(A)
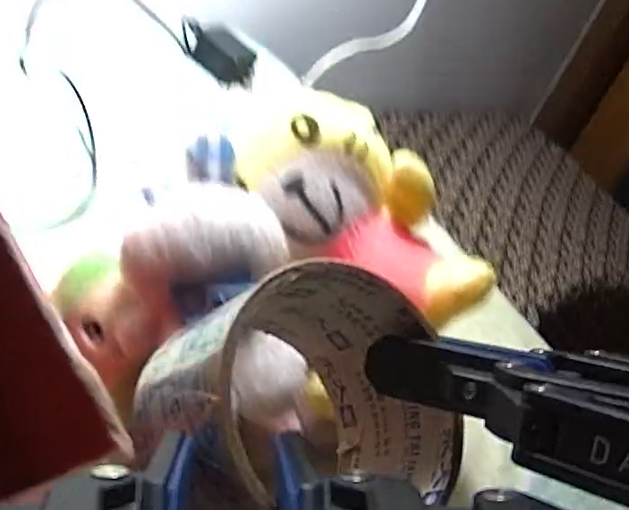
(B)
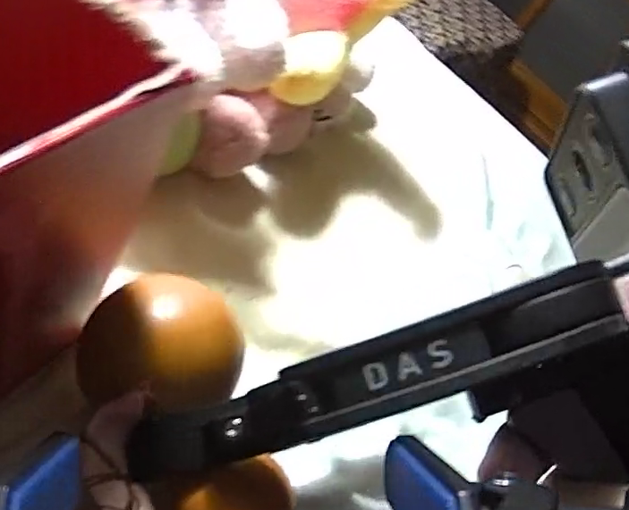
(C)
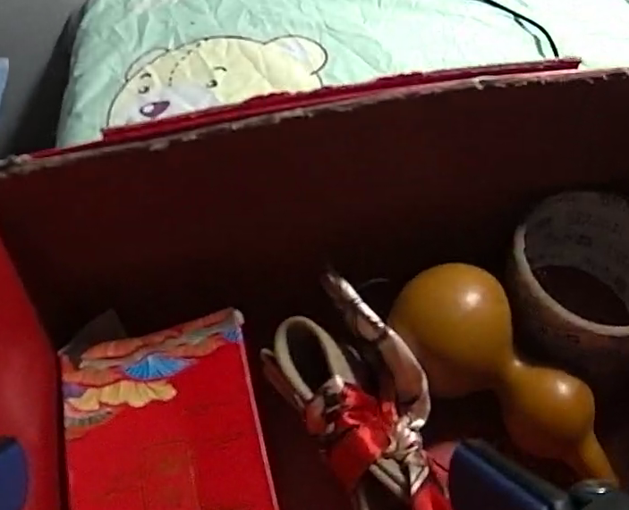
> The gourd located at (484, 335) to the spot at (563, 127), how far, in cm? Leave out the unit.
9.5
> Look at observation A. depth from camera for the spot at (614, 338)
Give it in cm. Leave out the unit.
126.5
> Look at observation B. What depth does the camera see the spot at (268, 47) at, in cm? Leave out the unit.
26.3
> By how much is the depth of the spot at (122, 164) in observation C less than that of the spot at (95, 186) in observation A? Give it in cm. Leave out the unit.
27.4
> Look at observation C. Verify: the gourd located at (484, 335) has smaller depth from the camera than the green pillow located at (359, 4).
yep
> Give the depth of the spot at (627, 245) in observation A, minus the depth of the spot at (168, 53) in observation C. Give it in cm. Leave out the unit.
70.4
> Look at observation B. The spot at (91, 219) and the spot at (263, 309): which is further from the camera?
spot at (263, 309)
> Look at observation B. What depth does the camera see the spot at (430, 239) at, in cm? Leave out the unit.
41.1
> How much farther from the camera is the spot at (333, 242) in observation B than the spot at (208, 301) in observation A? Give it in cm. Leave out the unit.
6.0
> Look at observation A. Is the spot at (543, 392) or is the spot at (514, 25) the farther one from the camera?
spot at (514, 25)
